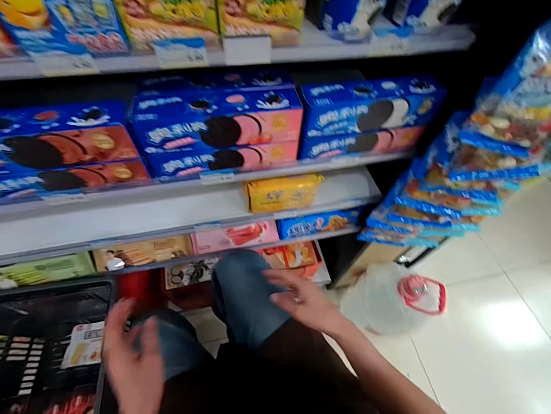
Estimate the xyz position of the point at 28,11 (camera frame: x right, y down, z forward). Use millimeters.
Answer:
(-208, -165, 218)

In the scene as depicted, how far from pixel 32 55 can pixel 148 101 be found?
0.105m

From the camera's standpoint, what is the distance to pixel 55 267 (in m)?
0.571

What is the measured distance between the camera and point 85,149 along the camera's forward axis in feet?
1.018

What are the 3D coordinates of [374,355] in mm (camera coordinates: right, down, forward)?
(144, 217, 376)

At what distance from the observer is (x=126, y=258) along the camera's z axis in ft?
1.971

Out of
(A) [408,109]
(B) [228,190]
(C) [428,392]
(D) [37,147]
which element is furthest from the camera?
(C) [428,392]

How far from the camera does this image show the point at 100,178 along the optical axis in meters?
0.353

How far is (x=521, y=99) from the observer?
29.8cm

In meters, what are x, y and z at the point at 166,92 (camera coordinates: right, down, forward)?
(-0.141, -0.149, 0.334)

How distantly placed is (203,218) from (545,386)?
172.1 cm

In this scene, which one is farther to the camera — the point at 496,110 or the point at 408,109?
the point at 408,109

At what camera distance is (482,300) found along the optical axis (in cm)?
135.7

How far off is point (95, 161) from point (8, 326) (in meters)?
0.587

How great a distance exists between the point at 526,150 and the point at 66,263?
2.800 ft

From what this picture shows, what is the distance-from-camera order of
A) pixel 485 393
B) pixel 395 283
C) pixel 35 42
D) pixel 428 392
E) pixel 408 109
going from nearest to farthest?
pixel 35 42 → pixel 408 109 → pixel 395 283 → pixel 428 392 → pixel 485 393

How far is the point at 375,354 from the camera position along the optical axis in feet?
1.238

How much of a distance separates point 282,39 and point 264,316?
458mm

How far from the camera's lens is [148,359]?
1.143 feet

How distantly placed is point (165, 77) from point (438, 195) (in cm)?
47.7

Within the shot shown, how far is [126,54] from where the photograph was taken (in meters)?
0.262

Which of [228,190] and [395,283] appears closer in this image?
[228,190]

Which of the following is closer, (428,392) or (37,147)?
(37,147)
